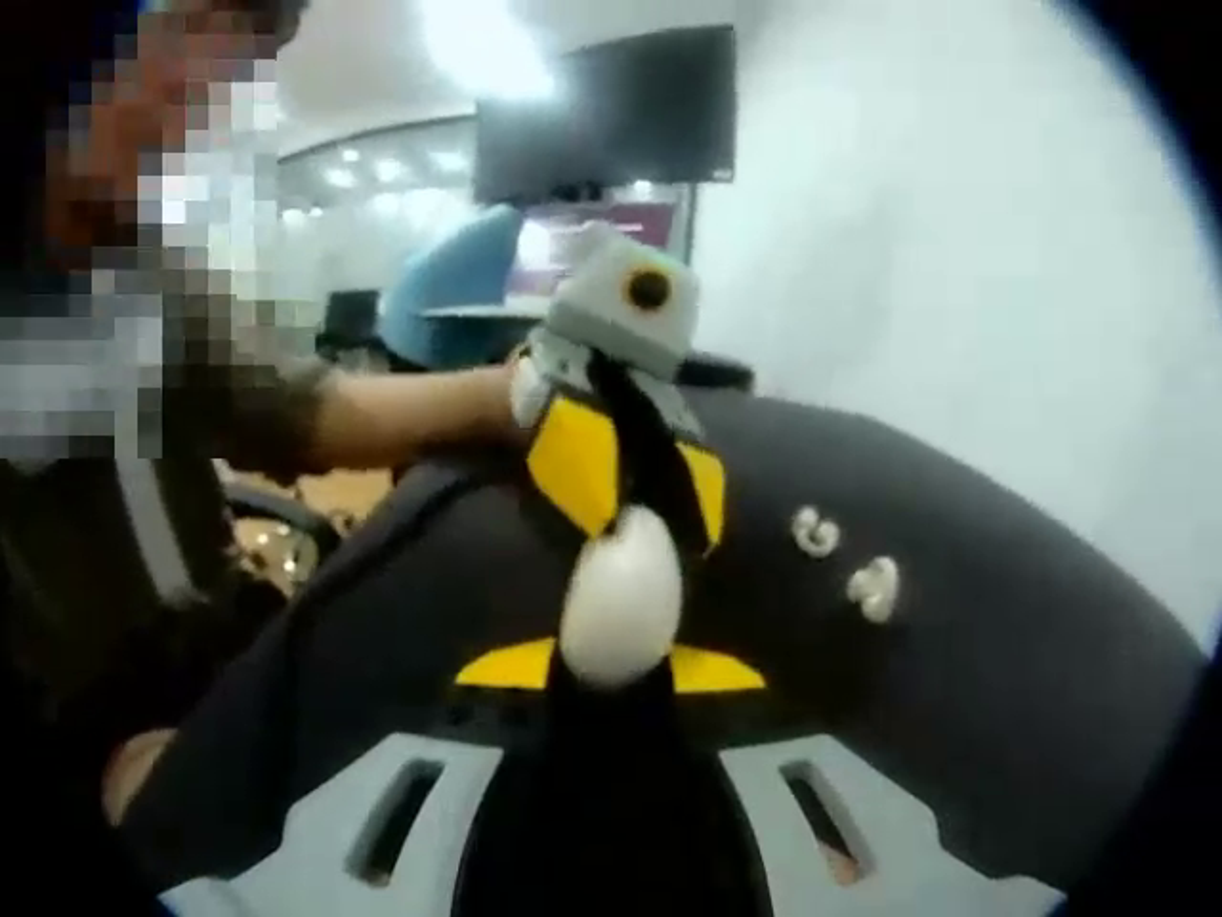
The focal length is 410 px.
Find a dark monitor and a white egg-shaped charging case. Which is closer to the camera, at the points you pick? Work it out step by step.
Dark monitor: pixel (611, 115), depth ≈ 56.9 cm
White egg-shaped charging case: pixel (621, 597), depth ≈ 9.3 cm
Depths: 9.3 < 56.9
Answer: white egg-shaped charging case
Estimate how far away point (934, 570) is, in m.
0.180
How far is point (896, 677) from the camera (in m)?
0.109
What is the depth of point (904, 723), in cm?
8.8
